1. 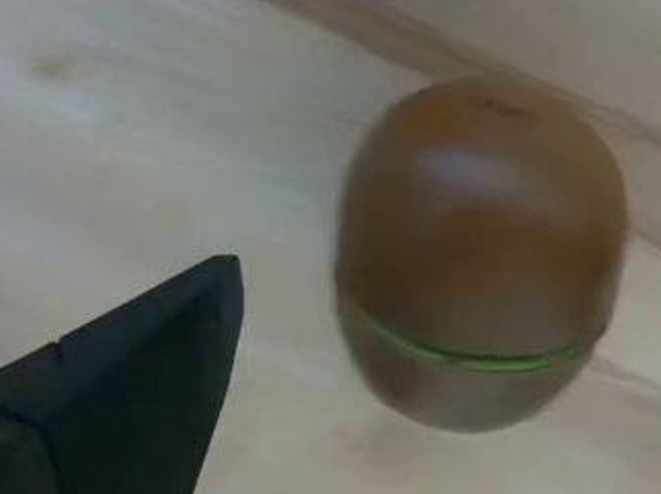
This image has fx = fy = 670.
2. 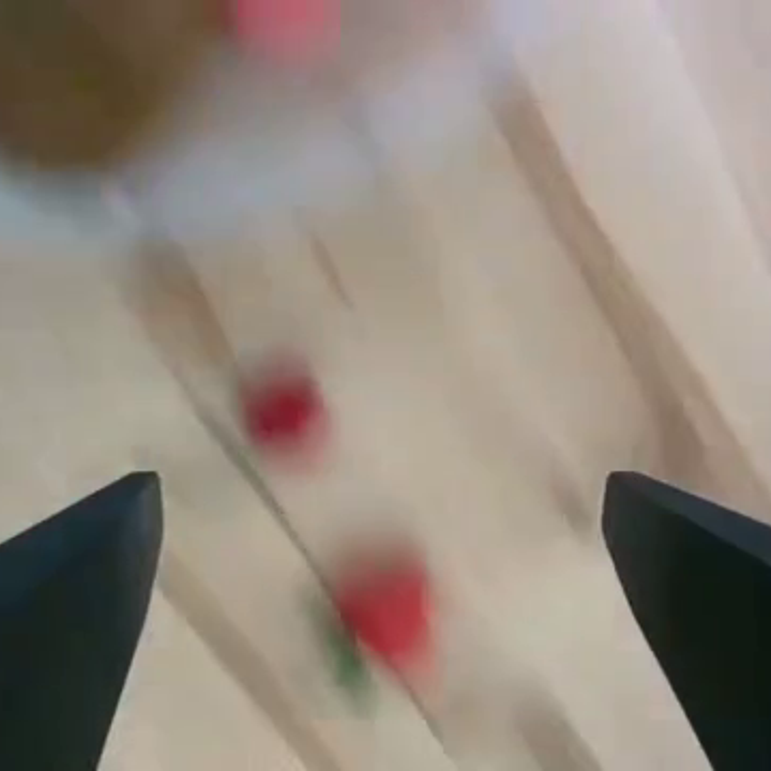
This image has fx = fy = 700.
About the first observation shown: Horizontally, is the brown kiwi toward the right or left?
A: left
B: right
B
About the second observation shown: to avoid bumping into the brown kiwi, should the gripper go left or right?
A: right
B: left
A
